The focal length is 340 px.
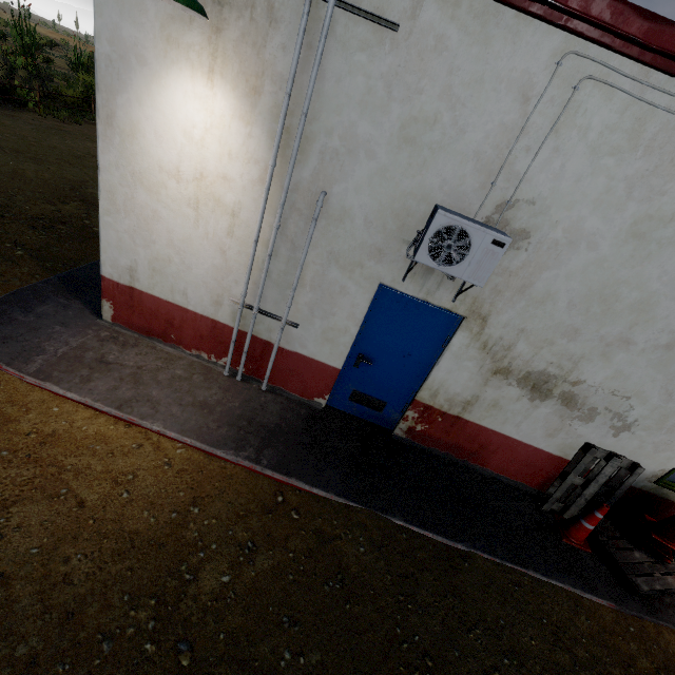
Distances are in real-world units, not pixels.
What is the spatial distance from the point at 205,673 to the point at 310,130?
15.7 ft

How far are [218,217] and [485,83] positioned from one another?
307 cm

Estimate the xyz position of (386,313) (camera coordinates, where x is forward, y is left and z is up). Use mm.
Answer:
(4363, -634, 307)

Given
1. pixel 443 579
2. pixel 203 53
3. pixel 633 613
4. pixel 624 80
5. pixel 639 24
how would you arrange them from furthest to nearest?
pixel 633 613 → pixel 443 579 → pixel 203 53 → pixel 624 80 → pixel 639 24

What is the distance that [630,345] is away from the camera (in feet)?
13.0

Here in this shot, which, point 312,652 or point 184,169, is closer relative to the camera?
point 312,652

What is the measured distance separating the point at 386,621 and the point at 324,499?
4.20 feet

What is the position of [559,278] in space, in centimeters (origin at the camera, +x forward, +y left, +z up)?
(374, -246, 65)

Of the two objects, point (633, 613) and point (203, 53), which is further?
point (633, 613)

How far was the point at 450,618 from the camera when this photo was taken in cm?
338

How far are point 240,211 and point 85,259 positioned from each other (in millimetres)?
4312

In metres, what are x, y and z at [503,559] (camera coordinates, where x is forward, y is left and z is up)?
(4.11, -2.02, -2.71)

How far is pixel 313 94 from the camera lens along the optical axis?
10.8 feet

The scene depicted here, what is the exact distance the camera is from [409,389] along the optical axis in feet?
16.0

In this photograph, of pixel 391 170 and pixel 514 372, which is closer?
pixel 391 170

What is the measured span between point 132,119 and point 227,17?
4.82 ft

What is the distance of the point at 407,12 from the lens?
2.91 metres

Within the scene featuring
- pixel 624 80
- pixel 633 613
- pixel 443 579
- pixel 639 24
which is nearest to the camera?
pixel 639 24

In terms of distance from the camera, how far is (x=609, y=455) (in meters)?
4.65

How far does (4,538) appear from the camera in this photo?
2732mm

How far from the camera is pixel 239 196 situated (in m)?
3.90

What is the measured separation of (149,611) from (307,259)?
362 centimetres

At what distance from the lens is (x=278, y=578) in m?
3.19
